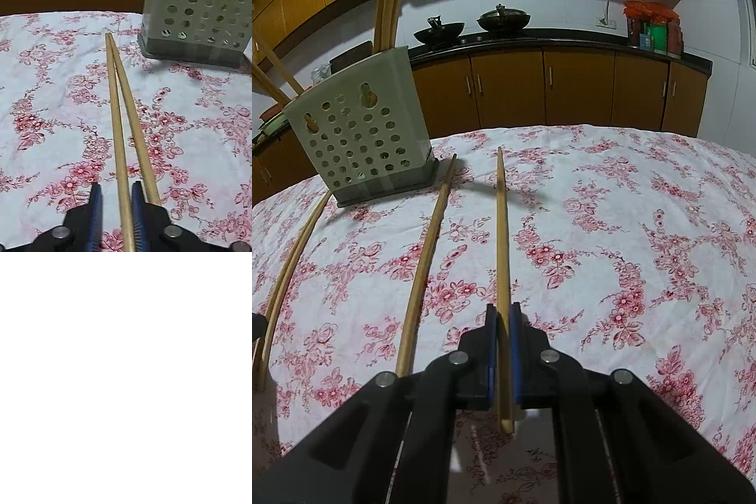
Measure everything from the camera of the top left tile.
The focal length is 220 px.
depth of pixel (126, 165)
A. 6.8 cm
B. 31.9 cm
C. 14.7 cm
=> C
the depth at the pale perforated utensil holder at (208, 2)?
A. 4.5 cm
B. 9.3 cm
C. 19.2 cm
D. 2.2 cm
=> C
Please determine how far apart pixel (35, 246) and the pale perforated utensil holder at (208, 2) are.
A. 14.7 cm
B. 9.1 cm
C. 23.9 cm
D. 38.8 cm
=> C
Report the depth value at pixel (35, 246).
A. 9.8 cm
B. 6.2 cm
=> B
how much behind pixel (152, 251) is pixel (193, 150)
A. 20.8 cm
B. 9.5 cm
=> B
